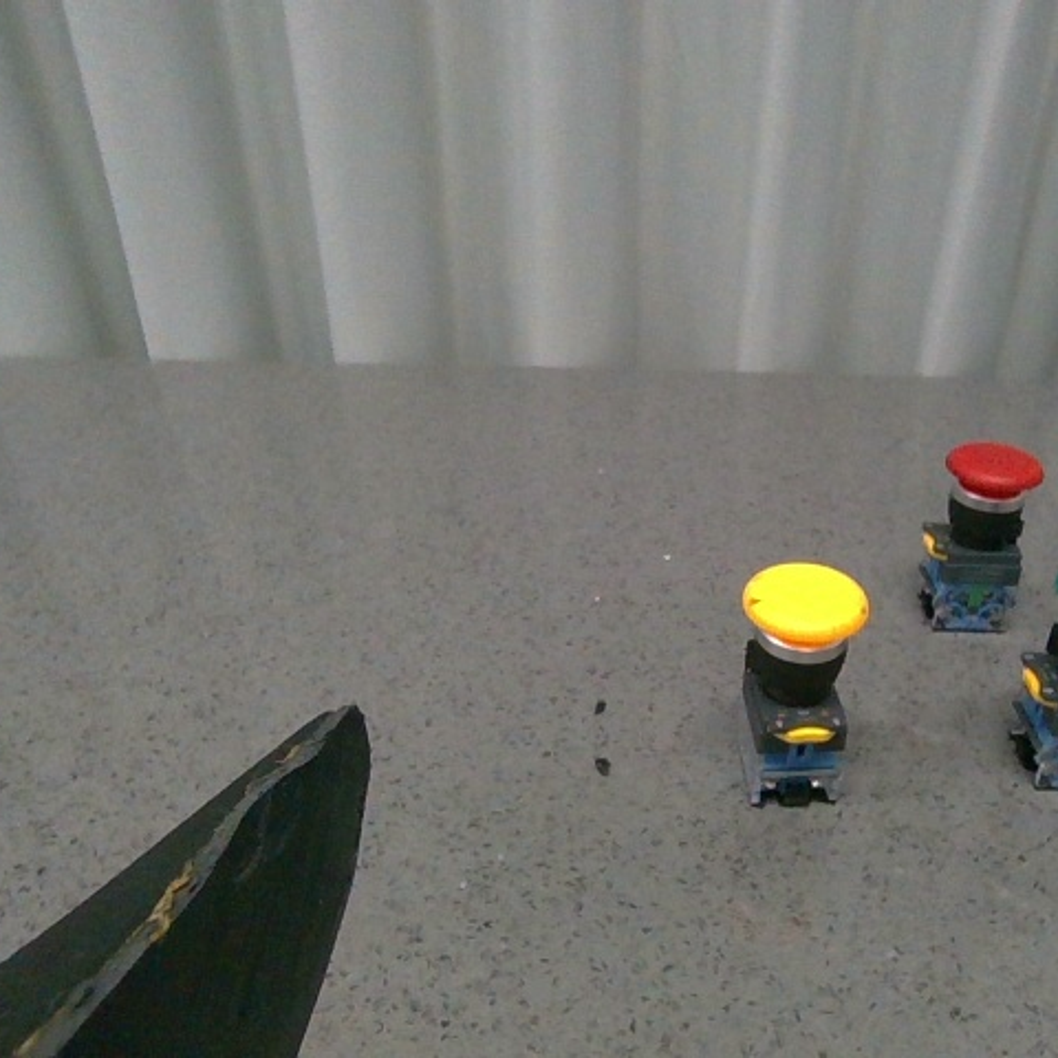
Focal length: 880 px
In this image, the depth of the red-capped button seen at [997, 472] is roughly 35.1 cm.
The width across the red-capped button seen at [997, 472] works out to 3.5 cm.
